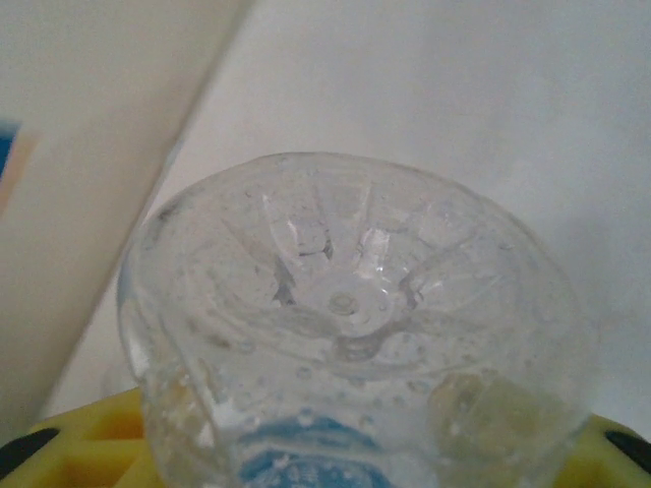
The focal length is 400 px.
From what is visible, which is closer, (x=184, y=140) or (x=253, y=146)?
(x=253, y=146)

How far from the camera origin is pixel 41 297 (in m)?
0.48

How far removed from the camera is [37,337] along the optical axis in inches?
20.36

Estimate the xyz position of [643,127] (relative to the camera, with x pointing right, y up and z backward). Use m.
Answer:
(0.176, 0.064, -0.218)

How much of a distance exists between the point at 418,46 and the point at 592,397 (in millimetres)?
251

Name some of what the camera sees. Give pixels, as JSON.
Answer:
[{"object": "blue-labelled bottle", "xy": [346, 315]}]

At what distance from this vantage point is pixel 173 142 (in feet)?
1.45

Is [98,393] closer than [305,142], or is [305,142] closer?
[305,142]

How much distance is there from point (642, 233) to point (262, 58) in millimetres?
315

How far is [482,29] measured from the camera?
0.26 m

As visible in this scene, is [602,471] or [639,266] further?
[639,266]

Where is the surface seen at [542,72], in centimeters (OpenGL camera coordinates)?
(13.5, 10.5, -24.3)

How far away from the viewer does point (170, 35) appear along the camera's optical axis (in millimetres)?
359

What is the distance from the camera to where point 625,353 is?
223mm

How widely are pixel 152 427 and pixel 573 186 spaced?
0.25m

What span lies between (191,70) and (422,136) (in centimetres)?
25.1

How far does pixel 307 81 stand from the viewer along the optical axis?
334 mm

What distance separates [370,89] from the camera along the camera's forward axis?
0.30 metres
